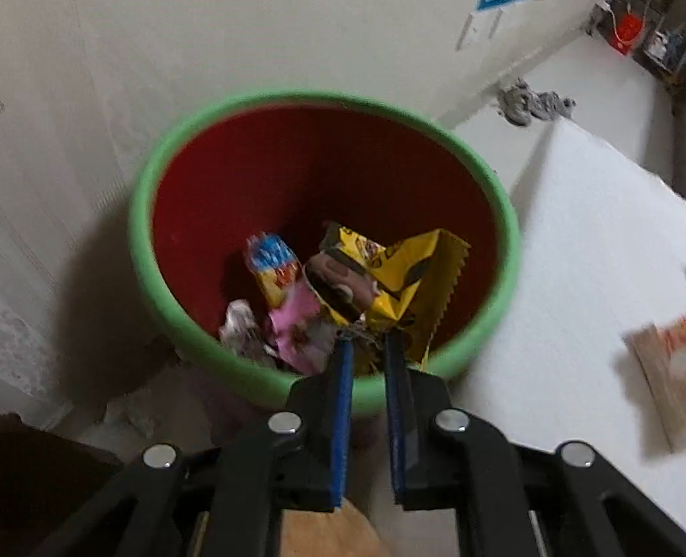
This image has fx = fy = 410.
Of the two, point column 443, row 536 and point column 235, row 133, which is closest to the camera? point column 443, row 536
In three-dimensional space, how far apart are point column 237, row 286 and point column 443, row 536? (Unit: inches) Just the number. 12.5
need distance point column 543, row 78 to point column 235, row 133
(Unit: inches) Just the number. 59.2
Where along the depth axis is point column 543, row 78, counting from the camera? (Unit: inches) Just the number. 52.0
